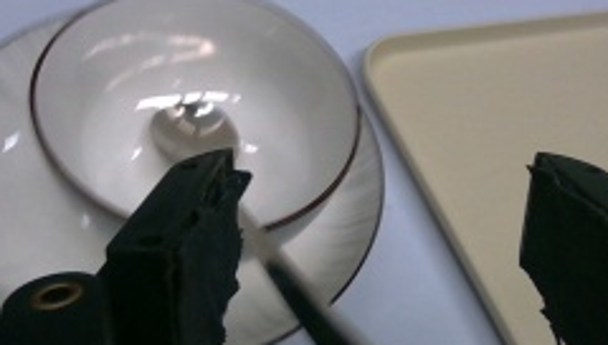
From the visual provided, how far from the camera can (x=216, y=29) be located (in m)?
0.232

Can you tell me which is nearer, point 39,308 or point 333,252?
point 39,308

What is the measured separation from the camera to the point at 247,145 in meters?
0.230

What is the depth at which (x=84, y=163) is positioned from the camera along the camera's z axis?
0.185 metres

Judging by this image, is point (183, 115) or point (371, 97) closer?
point (183, 115)

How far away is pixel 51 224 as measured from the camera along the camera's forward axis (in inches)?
9.01

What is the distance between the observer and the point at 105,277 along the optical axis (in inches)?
2.88

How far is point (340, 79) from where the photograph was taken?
217 millimetres

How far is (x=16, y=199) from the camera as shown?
0.229 metres

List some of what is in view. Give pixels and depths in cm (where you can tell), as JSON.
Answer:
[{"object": "spoon", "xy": [317, 318]}, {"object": "bowl", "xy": [264, 87], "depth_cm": 23.2}]

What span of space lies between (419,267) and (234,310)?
0.307 feet

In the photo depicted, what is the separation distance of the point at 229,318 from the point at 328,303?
0.124ft

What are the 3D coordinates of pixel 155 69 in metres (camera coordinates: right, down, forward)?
(-0.060, -0.042, 0.227)

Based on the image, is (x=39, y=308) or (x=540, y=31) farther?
(x=540, y=31)

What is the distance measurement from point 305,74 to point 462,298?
0.125m

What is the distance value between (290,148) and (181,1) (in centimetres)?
7.4

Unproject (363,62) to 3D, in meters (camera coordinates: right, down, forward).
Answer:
(0.034, -0.063, 0.314)

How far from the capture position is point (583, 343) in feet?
0.271
